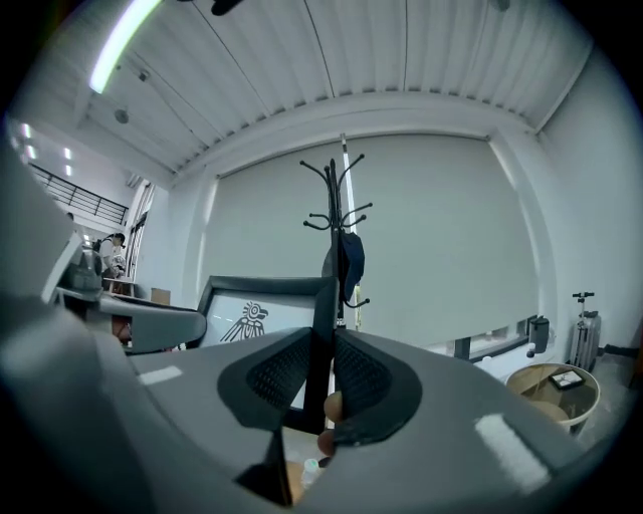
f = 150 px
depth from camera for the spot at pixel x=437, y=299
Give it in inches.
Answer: roughly 34.5in
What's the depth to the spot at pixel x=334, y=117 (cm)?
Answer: roughly 115.7cm
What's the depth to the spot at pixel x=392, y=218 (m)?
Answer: roughly 1.057m
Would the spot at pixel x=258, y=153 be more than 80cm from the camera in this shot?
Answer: yep
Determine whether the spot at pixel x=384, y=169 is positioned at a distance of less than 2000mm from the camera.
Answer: yep
